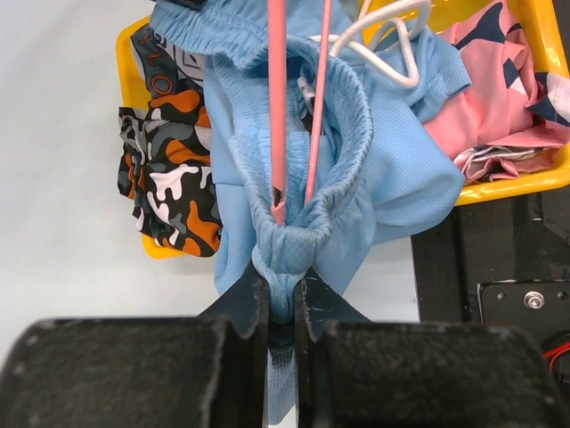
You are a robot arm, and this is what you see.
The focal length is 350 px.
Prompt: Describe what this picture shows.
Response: A gripper holds a light blue garment with pink drawstrings above a white surface, with yellow bins of other clothes behind it.

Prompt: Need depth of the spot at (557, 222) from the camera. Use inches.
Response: roughly 10.6 inches

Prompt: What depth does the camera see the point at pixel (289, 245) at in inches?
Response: roughly 3.9 inches

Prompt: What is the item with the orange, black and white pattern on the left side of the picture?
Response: Camouflage-patterned fabric

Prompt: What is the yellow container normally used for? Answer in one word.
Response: Storage

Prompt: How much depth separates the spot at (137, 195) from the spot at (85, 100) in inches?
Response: roughly 6.0 inches

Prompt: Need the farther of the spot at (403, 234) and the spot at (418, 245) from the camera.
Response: the spot at (418, 245)

